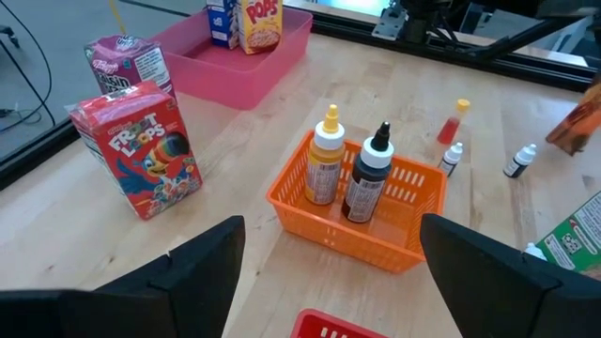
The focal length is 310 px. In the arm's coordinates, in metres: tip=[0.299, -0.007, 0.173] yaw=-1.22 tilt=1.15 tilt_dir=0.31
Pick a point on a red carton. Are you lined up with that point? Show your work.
Red carton: pixel (141, 149)
Going straight down, the gripper lands: below the image
Offset right in the image ≈ -0.145 m
Offset up in the image ≈ 0.142 m
Image right, in the arm's axes = (cos(yaw), sin(yaw)) = (cos(-1.22), sin(-1.22)) = (0.344, -0.939)
Image up, in the arm's axes = (-sin(yaw), cos(yaw)) = (0.939, 0.344)
Move = offset right · image right + offset up · image up = -0.145 · (0.344, -0.939) + 0.142 · (0.939, 0.344) = (0.083, 0.185) m
Goal = tip + move = (0.299, -0.007) + (0.083, 0.185) = (0.382, 0.178) m
Length of the move = √(0.083² + 0.185²) = 0.203 m
Lined up (within 0.02 m)? 0.203 ≥ 0.02, so no
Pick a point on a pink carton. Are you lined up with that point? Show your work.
Pink carton: pixel (124, 64)
Going straight down, the gripper lands: below the image
Offset right in the image ≈ -0.189 m
Offset up in the image ≈ 0.232 m
Image right, in the arm's axes = (cos(yaw), sin(yaw)) = (cos(-1.22), sin(-1.22)) = (0.344, -0.939)
Image up, in the arm's axes = (-sin(yaw), cos(yaw)) = (0.939, 0.344)
Move = offset right · image right + offset up · image up = -0.189 · (0.344, -0.939) + 0.232 · (0.939, 0.344) = (0.153, 0.257) m
Goal = tip + move = (0.299, -0.007) + (0.153, 0.257) = (0.452, 0.250) m
Length of the move = √(0.153² + 0.257²) = 0.299 m
Lined up (within 0.02 m)? 0.299 ≥ 0.02, so no
